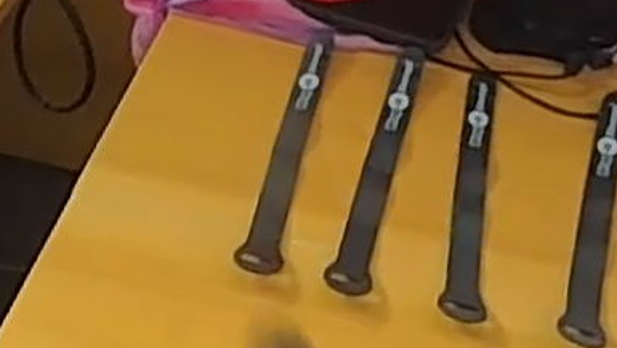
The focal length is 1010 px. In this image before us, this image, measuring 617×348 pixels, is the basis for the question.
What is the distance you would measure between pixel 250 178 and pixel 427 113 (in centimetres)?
12.5

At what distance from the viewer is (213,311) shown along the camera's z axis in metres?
0.56

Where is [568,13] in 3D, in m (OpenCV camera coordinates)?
(0.176, -0.109, 0.674)

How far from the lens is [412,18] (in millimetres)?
691

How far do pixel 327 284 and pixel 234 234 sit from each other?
6.4 cm

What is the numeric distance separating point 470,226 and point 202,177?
16.5cm

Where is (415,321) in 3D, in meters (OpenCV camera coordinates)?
(0.059, 0.081, 0.558)

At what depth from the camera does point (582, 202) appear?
612 millimetres

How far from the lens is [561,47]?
679mm

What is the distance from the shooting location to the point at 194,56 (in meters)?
0.68

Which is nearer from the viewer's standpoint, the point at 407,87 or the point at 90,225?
the point at 90,225

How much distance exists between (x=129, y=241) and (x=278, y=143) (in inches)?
4.60

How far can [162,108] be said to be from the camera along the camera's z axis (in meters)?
0.65

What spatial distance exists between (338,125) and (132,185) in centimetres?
13.6

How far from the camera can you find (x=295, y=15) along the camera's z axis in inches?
27.12

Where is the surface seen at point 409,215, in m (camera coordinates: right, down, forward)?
(0.061, 0.025, 0.606)

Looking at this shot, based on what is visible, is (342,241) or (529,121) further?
(529,121)

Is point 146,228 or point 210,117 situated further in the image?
point 210,117

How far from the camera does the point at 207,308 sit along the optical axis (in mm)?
560

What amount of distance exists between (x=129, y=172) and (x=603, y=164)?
295 mm

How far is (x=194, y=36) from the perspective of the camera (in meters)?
0.69
